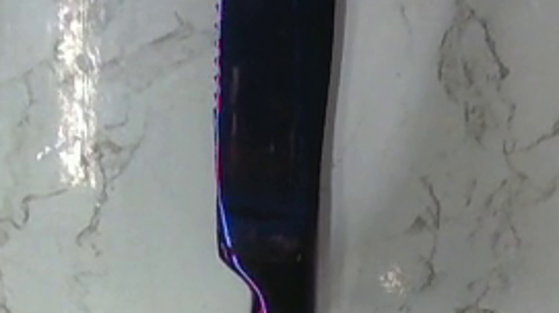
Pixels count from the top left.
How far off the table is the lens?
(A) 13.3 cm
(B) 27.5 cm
A
